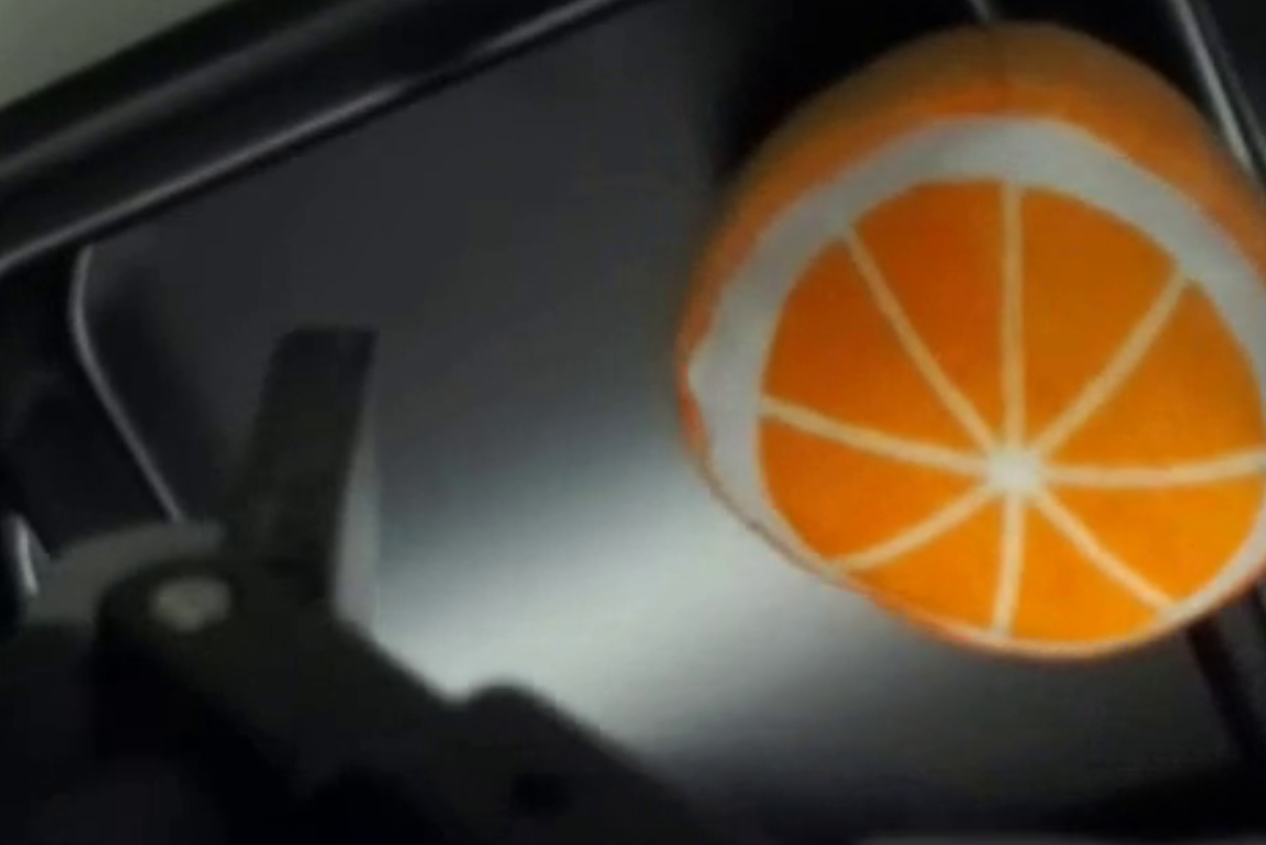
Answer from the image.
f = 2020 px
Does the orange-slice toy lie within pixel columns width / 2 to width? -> Yes
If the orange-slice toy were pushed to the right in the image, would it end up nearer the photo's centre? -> No
